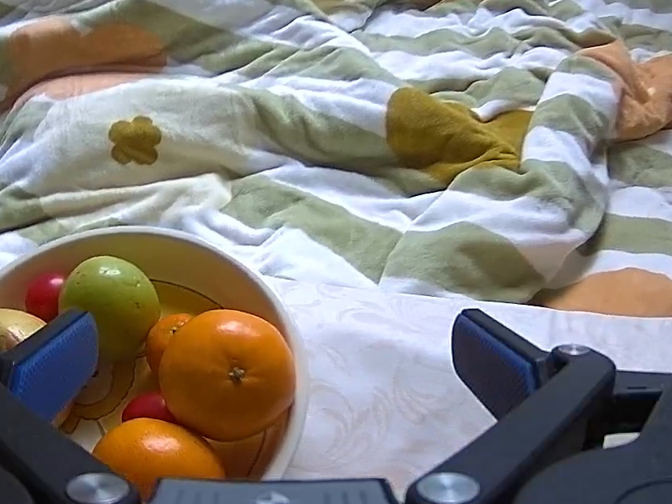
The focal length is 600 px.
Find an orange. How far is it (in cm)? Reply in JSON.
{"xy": [229, 378], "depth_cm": 22.4}
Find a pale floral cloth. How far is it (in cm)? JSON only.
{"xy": [389, 410], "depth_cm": 27.4}
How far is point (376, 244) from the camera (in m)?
0.580
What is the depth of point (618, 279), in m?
0.492
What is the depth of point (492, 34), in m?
0.851
